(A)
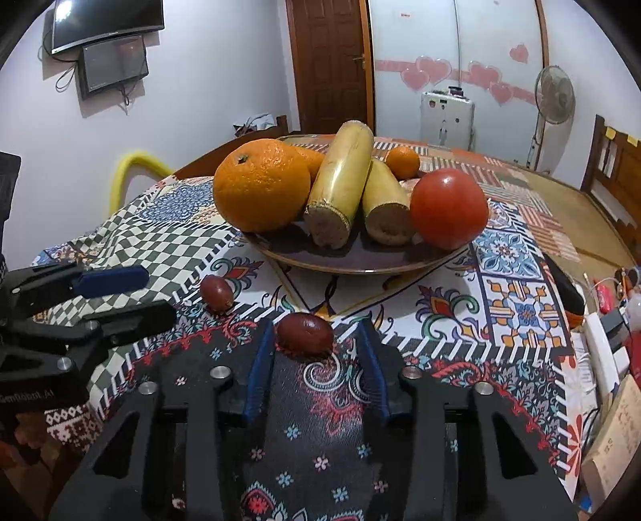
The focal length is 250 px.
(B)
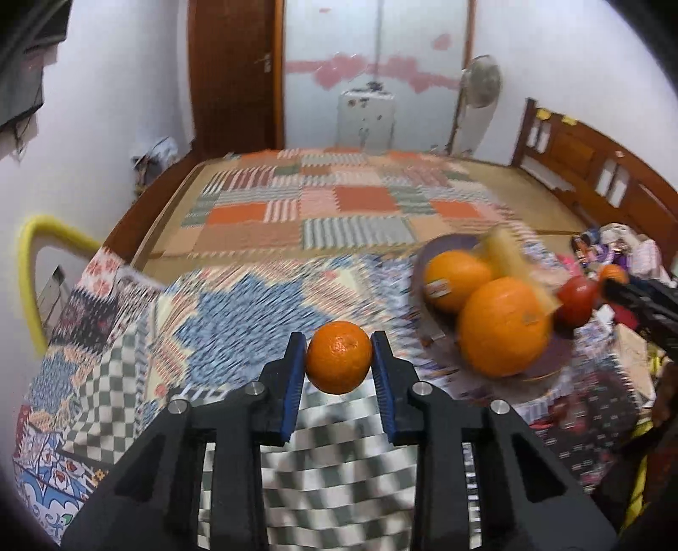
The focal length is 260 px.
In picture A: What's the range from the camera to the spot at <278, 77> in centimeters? About 205.0 cm.
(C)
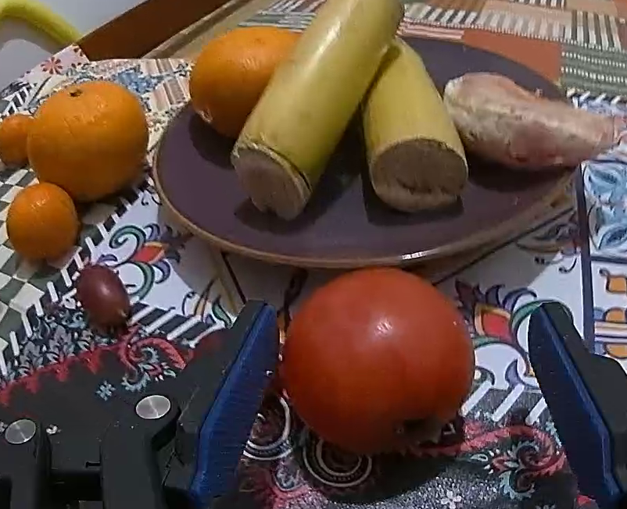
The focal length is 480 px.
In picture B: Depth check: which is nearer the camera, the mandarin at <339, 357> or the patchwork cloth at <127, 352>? The mandarin.
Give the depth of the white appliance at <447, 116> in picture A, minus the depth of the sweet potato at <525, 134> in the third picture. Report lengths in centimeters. 106.9 cm.
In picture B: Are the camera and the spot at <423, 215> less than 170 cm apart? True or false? True.
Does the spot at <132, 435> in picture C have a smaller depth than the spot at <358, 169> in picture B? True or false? True.
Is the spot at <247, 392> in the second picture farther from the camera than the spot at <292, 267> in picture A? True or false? False.
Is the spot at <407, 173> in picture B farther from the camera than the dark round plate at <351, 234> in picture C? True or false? True.
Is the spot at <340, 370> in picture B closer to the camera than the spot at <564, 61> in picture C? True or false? True.
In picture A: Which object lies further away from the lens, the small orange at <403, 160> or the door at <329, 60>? The door.
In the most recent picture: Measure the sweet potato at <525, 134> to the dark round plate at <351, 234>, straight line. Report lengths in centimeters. About 7.3 cm.
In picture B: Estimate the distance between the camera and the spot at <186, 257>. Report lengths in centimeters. About 55.9 cm.
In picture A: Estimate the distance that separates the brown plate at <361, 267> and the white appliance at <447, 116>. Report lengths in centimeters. About 168.9 cm.
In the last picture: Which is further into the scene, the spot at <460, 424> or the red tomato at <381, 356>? The spot at <460, 424>.
